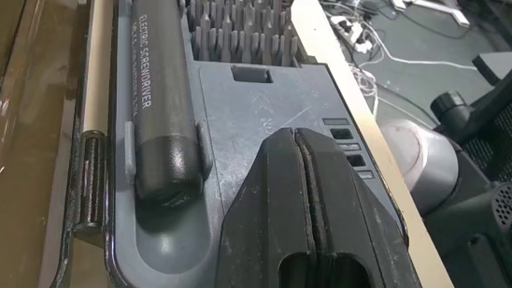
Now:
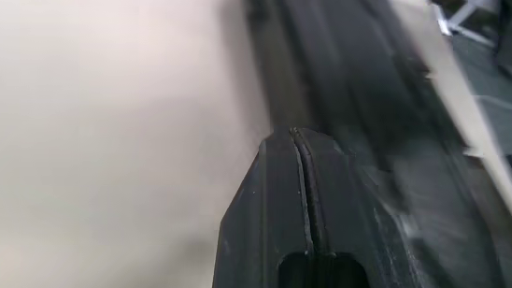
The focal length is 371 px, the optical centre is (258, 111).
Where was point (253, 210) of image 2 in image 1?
on the gripper
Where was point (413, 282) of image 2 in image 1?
on the gripper
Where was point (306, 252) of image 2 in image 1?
on the gripper
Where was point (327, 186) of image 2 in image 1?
on the gripper
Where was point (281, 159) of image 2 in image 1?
on the gripper
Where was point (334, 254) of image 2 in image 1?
on the gripper
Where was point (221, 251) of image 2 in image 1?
on the gripper
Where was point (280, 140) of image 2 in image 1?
on the gripper
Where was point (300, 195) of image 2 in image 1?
on the gripper
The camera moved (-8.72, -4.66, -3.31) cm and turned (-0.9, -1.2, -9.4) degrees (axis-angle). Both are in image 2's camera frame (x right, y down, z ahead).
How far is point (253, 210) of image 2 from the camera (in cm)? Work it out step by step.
Match in image 1: it moves with the camera, so can't triangulate
Depth by eye ≈ 6.4 cm
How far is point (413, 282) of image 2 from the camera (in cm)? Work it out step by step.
Match in image 1: it moves with the camera, so can't triangulate
Depth by eye ≈ 5.6 cm
